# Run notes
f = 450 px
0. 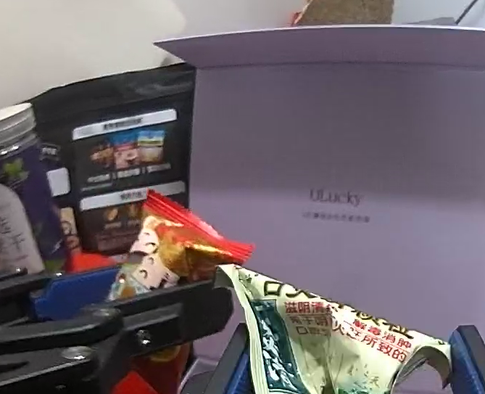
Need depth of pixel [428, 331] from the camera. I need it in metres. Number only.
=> 0.261
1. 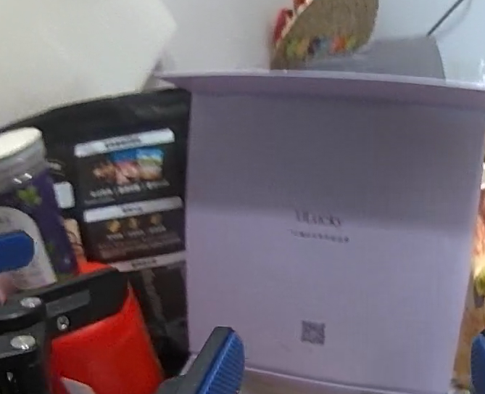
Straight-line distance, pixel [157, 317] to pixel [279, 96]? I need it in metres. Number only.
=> 0.228
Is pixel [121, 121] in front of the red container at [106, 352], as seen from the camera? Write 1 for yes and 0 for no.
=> 0
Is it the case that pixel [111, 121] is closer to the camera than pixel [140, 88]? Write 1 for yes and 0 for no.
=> 1
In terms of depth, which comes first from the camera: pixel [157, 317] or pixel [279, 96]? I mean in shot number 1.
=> pixel [279, 96]
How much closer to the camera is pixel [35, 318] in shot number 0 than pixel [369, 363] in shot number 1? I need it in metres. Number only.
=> 0.155
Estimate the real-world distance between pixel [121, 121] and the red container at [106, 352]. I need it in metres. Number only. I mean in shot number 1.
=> 0.179
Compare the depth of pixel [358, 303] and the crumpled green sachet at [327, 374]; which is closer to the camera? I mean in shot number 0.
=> crumpled green sachet at [327, 374]
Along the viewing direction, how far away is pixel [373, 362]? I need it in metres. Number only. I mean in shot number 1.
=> 0.316
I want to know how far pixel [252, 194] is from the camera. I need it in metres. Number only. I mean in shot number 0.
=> 0.309
